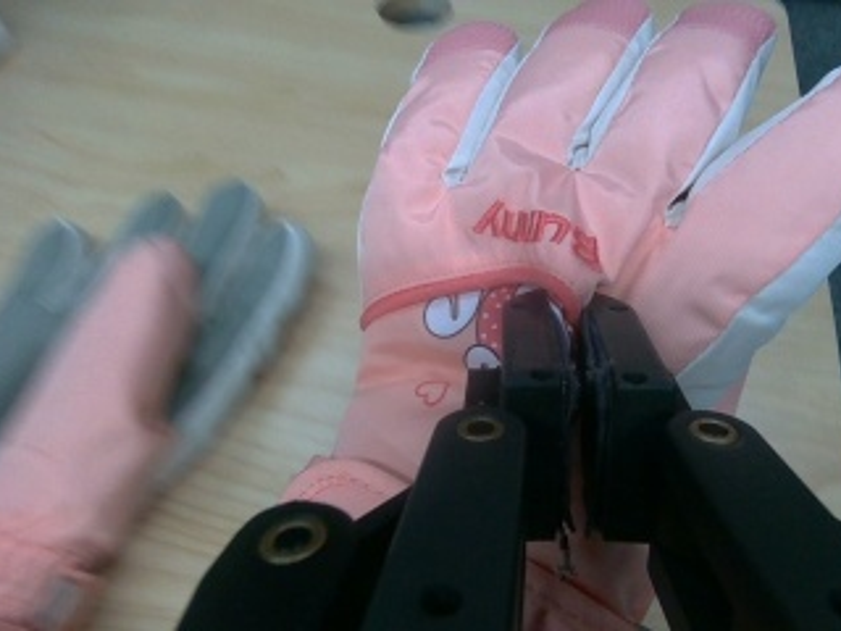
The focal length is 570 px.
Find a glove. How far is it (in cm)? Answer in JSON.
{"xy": [161, 348], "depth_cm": 18.7}
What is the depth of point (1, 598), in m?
0.15
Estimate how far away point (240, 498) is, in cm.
20.6
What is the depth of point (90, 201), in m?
0.28
